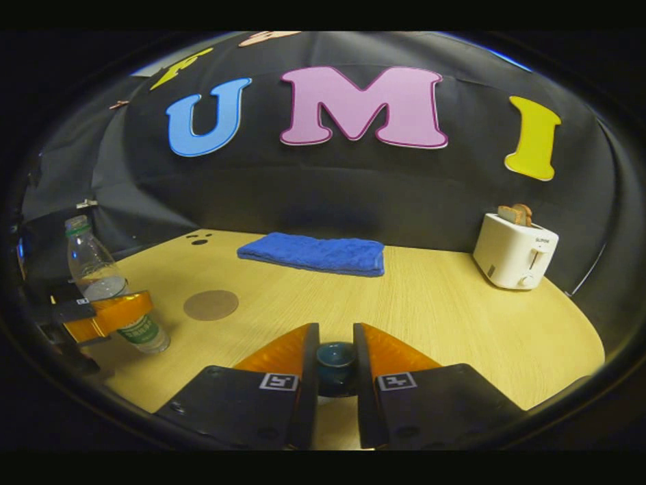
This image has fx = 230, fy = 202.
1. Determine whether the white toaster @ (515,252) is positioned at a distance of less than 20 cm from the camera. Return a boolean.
false
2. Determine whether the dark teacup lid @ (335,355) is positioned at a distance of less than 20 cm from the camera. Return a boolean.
true
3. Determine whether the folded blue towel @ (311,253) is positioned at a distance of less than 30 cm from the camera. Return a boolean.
false
